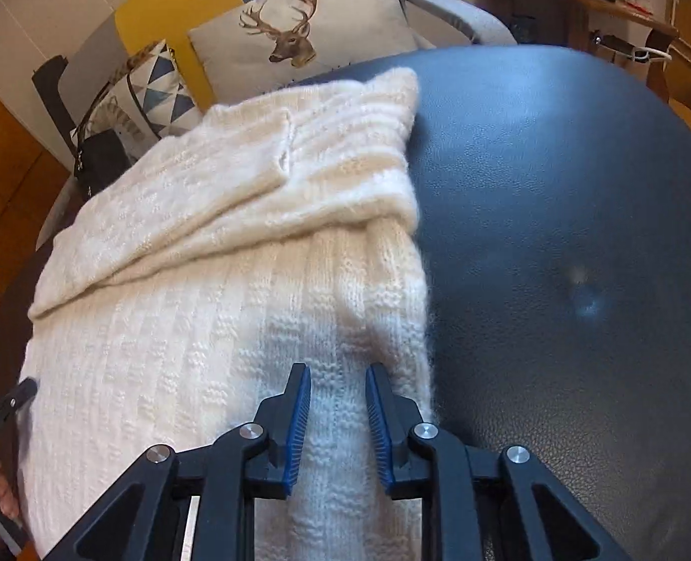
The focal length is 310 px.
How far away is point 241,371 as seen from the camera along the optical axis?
0.135 m

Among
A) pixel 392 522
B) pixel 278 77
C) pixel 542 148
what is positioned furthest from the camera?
pixel 278 77

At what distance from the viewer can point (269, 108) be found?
0.804 feet

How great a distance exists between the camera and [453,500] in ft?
0.173

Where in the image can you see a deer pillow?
(293, 24)

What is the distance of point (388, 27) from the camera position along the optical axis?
1.672 feet

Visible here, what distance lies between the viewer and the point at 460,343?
12.5 cm

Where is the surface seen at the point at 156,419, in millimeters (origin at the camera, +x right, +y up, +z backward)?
(-105, -77, -135)

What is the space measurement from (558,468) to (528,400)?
34 mm

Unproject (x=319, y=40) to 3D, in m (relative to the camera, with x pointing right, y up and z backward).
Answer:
(-0.052, 0.526, -0.523)

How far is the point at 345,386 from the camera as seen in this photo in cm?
12.0

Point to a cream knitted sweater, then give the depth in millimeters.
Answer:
[193, 340], 153 millimeters

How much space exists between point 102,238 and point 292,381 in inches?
9.66

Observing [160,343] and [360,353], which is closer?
[360,353]

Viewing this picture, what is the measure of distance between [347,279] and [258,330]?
49mm

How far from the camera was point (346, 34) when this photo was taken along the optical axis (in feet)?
1.693

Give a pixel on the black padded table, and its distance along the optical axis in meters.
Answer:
(569,189), 0.142 meters

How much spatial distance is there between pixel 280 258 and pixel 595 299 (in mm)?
162

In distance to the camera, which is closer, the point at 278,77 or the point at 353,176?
the point at 353,176

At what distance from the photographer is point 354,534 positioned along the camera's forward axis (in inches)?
3.51
